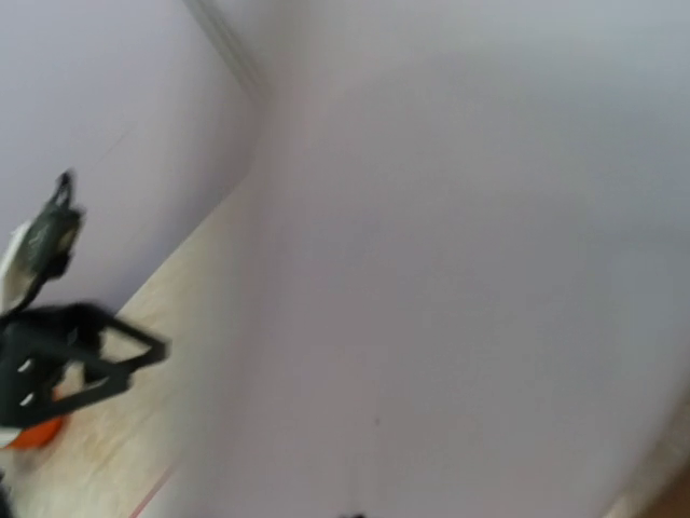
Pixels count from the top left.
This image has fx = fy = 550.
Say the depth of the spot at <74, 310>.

Roughly 40.0 centimetres

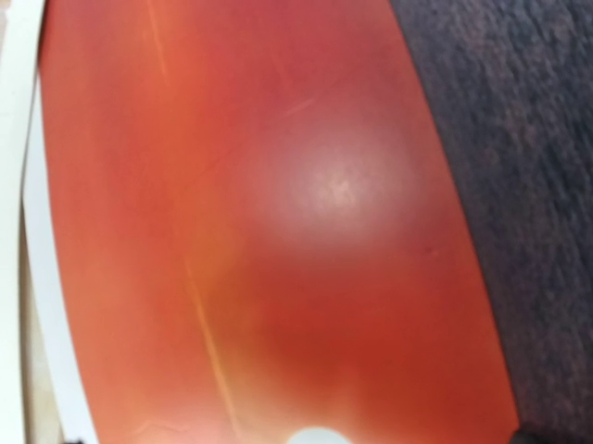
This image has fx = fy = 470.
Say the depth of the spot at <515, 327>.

Roughly 9.6 centimetres

